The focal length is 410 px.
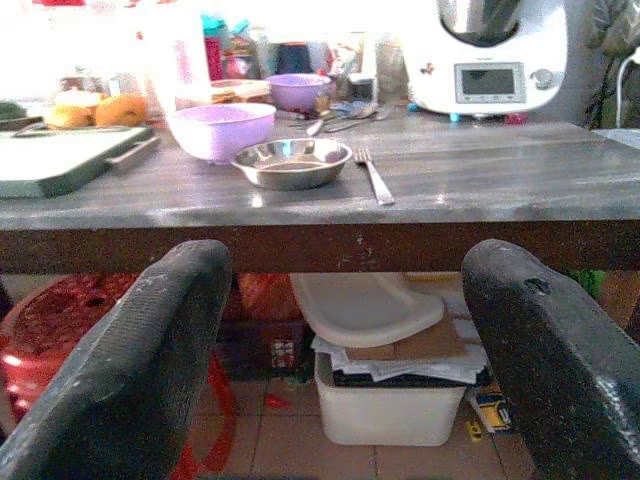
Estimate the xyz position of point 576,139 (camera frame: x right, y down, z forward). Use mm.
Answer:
(394, -153, 625)

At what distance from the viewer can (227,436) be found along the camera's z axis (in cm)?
92.8

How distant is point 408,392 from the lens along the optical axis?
857 millimetres

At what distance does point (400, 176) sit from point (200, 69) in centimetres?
39.5

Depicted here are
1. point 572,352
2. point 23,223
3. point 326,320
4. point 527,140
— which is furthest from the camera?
point 326,320

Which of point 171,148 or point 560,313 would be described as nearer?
point 560,313

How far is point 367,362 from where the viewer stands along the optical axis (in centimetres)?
85.6

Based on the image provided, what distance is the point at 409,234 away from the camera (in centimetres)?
41.7

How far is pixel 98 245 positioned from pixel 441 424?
31.91 inches

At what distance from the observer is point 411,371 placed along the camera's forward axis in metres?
0.84

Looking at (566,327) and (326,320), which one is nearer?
(566,327)

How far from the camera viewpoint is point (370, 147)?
0.61 metres

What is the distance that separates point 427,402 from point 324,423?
0.826ft

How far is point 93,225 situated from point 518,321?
0.45 meters

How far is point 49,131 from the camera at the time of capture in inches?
28.20

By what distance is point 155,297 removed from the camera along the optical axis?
0.07 m

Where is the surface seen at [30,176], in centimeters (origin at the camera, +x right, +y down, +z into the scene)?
(-34.4, -7.3, 47.9)

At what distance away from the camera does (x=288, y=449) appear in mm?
975

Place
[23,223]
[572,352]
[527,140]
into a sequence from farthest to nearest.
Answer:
[527,140]
[23,223]
[572,352]

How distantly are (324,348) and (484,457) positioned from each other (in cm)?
45.7

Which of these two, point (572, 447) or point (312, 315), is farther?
point (312, 315)

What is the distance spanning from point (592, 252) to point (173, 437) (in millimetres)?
473

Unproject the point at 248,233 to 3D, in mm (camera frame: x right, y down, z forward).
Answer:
(-77, -5, 426)
